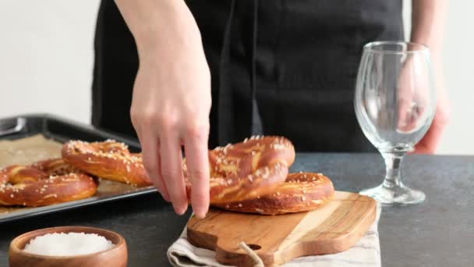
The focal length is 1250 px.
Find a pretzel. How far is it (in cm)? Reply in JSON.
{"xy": [289, 196], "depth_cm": 123.5}
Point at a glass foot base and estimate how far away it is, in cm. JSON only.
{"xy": [394, 195], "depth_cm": 134.9}
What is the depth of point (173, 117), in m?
1.122
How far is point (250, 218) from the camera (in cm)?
123.3
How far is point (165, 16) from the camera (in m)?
1.179
